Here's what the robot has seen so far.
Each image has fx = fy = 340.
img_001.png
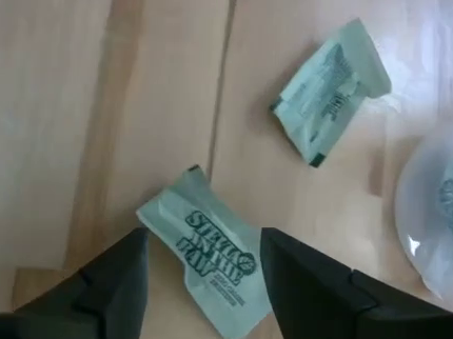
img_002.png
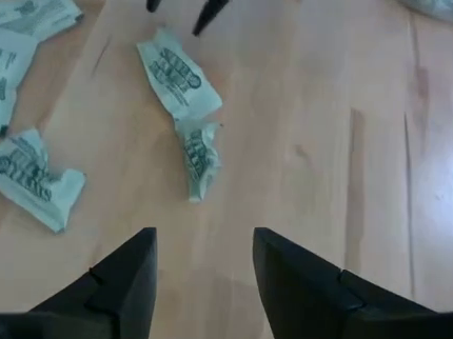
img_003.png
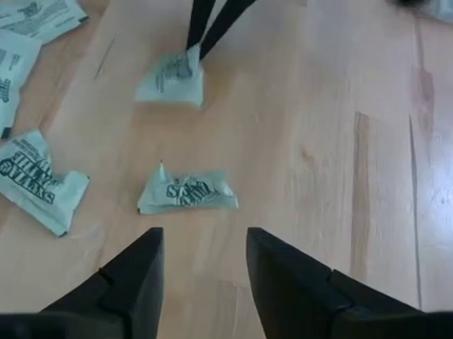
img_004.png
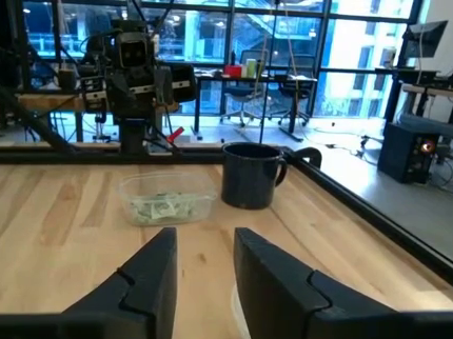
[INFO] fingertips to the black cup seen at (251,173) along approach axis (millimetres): 410
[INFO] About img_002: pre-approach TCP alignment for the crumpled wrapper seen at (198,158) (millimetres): 1 left and 6 up
